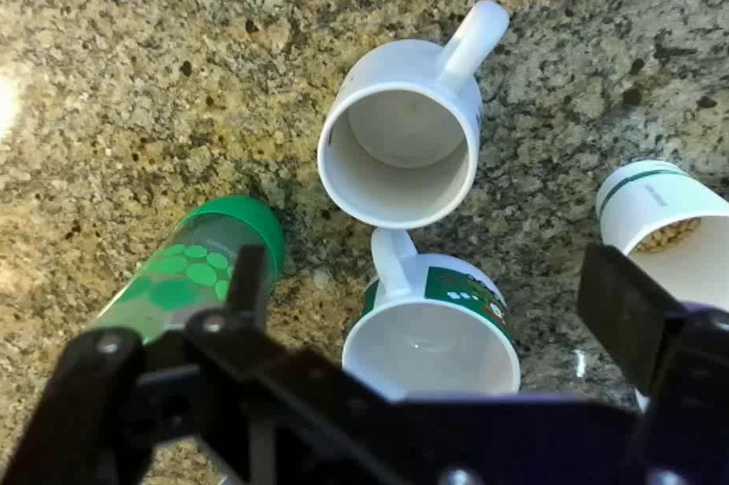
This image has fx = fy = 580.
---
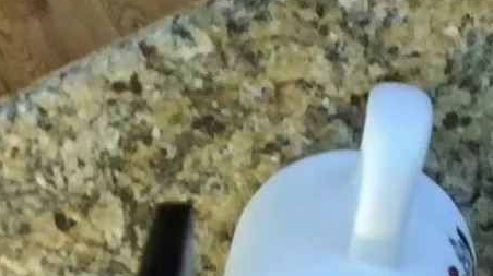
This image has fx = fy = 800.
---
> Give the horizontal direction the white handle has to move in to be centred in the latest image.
left
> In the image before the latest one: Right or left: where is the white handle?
right
